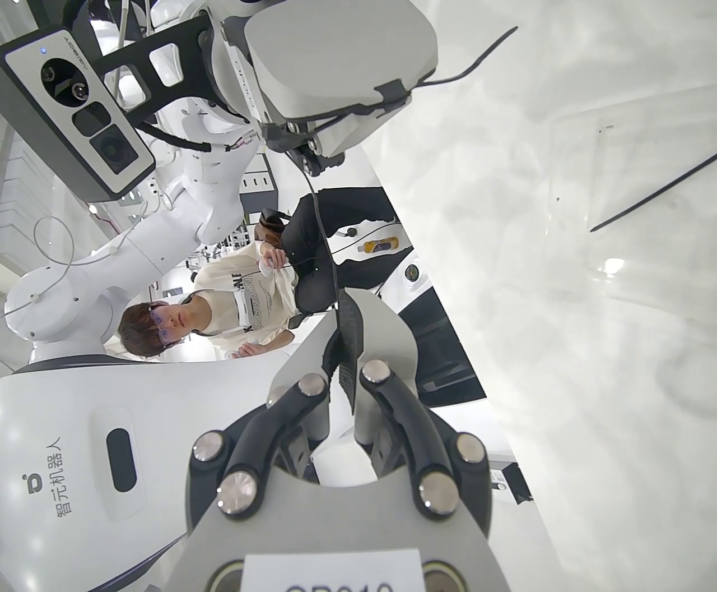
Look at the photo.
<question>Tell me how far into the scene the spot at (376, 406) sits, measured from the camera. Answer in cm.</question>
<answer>Depth: 8.1 cm.</answer>
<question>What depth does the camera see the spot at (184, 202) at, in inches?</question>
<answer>16.1 in.</answer>
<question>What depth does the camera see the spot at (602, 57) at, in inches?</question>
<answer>It's 5.0 in away.</answer>
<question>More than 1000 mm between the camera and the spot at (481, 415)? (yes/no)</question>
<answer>no</answer>
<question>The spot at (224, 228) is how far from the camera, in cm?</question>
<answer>The camera is 44.0 cm from the spot at (224, 228).</answer>
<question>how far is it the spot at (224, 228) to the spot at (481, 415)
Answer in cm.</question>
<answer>My estimate is 73.1 cm.</answer>
